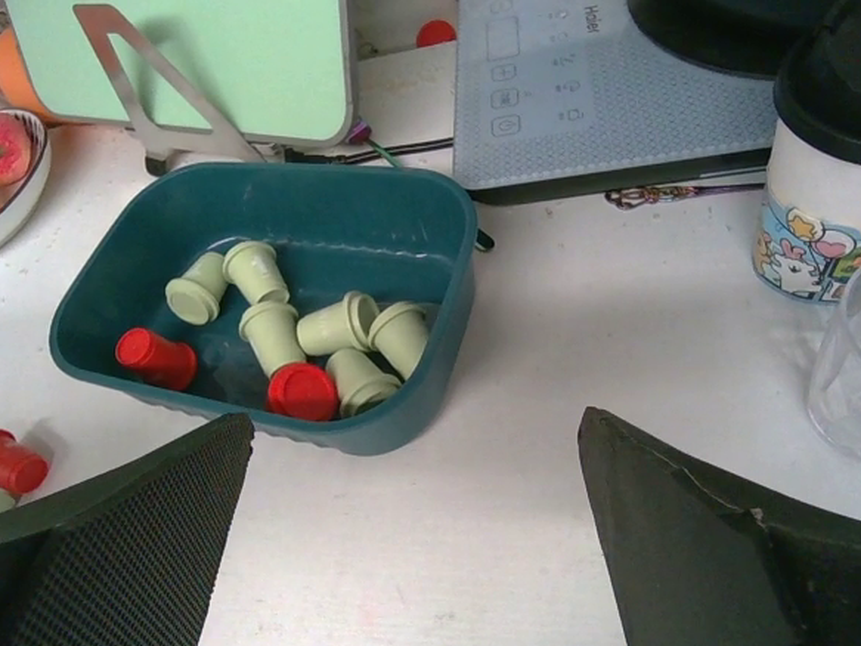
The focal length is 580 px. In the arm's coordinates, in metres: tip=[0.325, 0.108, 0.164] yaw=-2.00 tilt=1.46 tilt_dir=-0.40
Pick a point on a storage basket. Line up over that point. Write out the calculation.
Storage basket: pixel (338, 229)
Where the gripper would land: (495, 570)
Gap right in the image: about -0.085 m
Gap up in the image: about 0.219 m
Image right, in the arm's axes = (cos(yaw), sin(yaw)) = (cos(-2.00), sin(-2.00)) = (-0.416, -0.909)
Image up, in the arm's axes = (-sin(yaw), cos(yaw)) = (0.909, -0.416)
Move = gap right * image right + gap up * image up = -0.085 * (-0.416, -0.909) + 0.219 * (0.909, -0.416) = (0.234, -0.014) m
Target = tip + move = (0.325, 0.108) + (0.234, -0.014) = (0.559, 0.094) m
Length of the move = sqrt(0.234^2 + (-0.014)^2) = 0.234 m
Lined up to begin with (within 0.02 m)? 0.234 >= 0.02, so no
